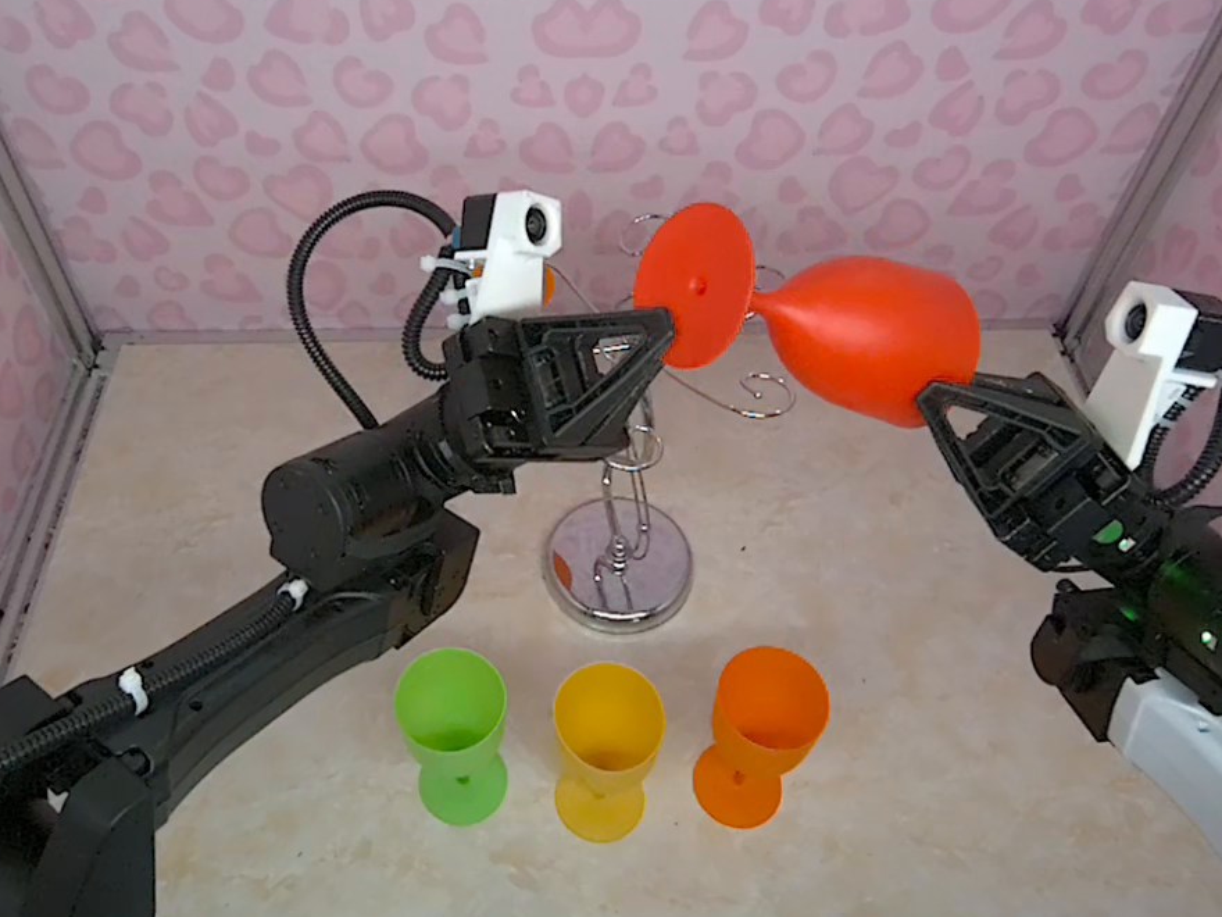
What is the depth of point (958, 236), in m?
1.17
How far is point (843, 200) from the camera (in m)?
1.14
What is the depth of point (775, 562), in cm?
103.0
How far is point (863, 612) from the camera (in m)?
1.00
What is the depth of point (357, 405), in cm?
64.6
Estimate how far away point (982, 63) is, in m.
1.01
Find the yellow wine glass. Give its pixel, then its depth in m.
(610, 721), 0.813 m
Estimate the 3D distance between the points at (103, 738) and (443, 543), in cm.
20.2
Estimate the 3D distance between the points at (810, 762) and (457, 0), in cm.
72.6
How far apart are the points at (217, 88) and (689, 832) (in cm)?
81.4
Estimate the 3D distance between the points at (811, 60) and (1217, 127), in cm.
40.3
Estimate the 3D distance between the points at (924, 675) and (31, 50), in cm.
101.9
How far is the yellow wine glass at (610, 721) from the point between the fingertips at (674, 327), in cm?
43.2
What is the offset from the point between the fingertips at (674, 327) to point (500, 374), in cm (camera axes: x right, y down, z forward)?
-8.1, 2.1, 2.4
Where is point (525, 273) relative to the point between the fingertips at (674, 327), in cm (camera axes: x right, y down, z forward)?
-6.9, -3.3, 5.2
